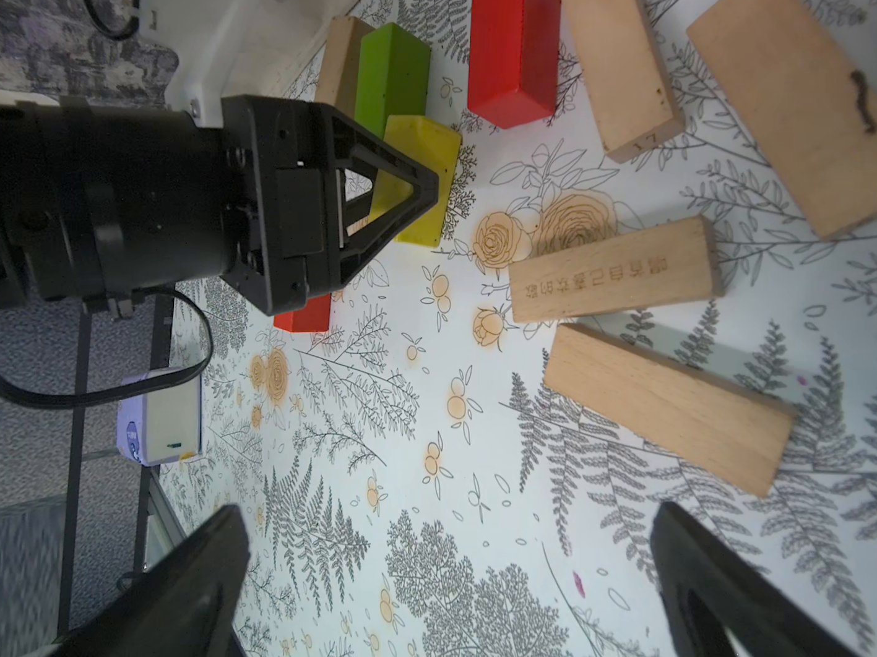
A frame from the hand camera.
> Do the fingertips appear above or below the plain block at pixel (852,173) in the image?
Below
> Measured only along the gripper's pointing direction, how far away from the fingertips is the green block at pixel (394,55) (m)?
0.19 m
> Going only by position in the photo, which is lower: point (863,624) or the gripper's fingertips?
Point (863,624)
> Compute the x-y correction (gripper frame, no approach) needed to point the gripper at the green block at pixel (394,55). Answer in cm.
Left by 3 cm, up by 9 cm
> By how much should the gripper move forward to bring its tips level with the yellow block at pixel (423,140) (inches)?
6 in
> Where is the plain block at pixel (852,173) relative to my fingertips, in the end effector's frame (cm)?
Right by 11 cm, up by 6 cm, forward by 5 cm
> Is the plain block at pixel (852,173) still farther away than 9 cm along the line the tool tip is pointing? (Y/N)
N
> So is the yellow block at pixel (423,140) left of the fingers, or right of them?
Left
